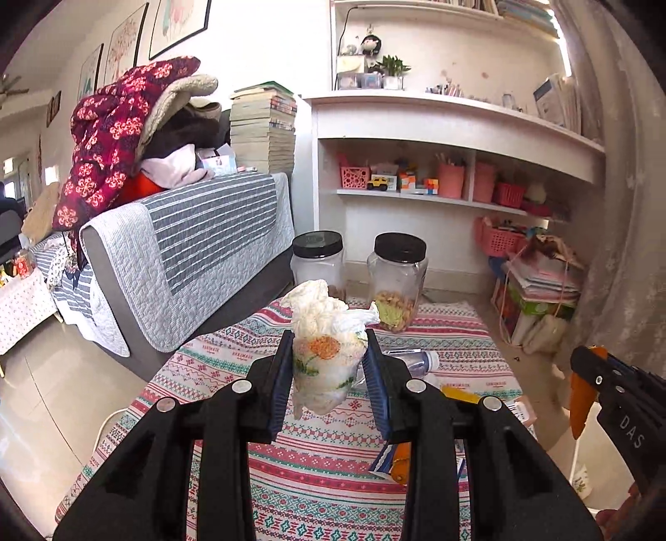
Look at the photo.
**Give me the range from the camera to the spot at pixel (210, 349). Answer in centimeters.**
42 centimeters

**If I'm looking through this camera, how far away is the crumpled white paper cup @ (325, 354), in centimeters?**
10 centimeters

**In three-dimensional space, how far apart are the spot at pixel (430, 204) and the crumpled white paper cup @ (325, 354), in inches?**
41 inches

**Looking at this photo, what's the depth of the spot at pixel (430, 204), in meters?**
0.99 meters

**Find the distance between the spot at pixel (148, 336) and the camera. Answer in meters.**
0.40 meters

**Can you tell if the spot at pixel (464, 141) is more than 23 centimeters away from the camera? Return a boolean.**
true

